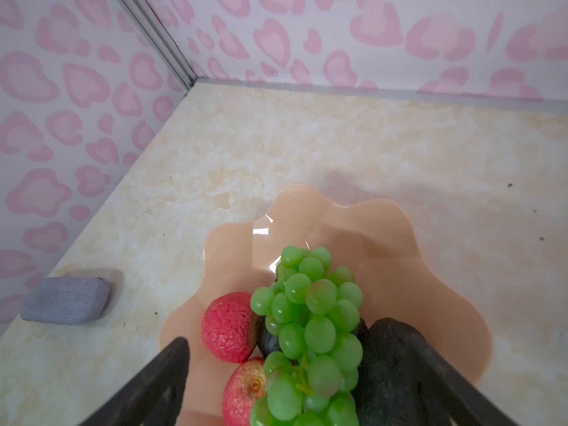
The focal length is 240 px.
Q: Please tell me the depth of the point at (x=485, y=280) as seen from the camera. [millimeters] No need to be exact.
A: 203 mm.
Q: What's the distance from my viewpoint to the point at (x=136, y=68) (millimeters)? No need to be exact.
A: 529 mm.
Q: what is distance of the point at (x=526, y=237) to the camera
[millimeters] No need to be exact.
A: 205 mm.
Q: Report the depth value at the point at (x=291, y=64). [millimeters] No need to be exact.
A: 421 mm.
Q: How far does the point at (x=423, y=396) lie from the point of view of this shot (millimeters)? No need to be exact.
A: 77 mm.
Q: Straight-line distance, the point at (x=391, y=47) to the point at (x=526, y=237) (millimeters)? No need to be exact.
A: 262 mm.
